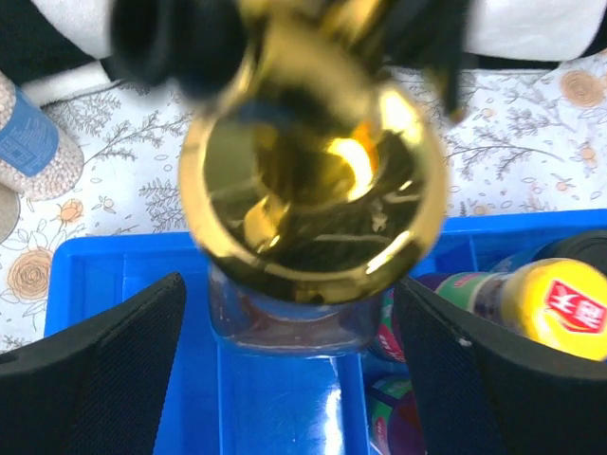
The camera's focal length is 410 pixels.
Camera view: the blue tray near (111, 275) left or right of the gripper? Left
Advance the TCP 110 mm along its approach direction: would it remain short of the blue tray near (111, 275)? (yes/no) No
